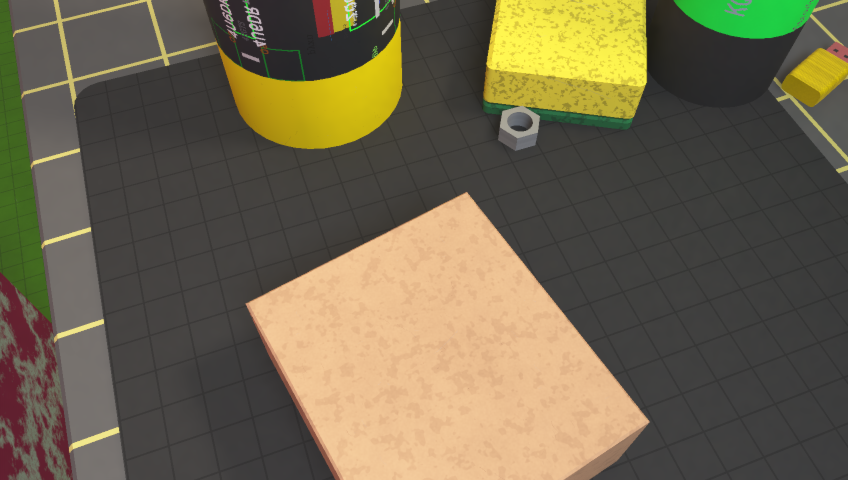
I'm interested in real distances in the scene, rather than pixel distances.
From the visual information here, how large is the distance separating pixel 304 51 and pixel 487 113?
0.09 meters

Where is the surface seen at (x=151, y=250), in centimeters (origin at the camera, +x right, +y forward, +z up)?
(-10.6, 27.9, -0.4)

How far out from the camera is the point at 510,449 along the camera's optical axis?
7.76 inches

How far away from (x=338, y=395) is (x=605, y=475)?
0.09 m

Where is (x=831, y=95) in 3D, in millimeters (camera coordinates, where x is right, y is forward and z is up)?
(184, 325, 65)

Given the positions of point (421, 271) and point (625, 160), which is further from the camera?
point (625, 160)

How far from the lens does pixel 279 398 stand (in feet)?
0.81

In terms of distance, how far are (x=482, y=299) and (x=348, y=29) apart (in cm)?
11.1

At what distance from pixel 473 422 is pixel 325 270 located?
6.6 centimetres

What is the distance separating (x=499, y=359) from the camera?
211mm

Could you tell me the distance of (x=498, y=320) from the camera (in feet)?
0.71

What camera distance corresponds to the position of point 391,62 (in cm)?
29.4

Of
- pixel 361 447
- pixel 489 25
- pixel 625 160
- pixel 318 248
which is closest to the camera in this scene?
pixel 361 447

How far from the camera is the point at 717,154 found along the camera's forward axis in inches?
12.03

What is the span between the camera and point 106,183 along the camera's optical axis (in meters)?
0.30

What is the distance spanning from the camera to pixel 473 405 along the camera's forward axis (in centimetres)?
20.4

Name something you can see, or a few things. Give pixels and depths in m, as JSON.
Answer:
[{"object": "nut", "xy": [519, 119], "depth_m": 0.311}, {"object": "box", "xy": [443, 361], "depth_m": 0.211}]
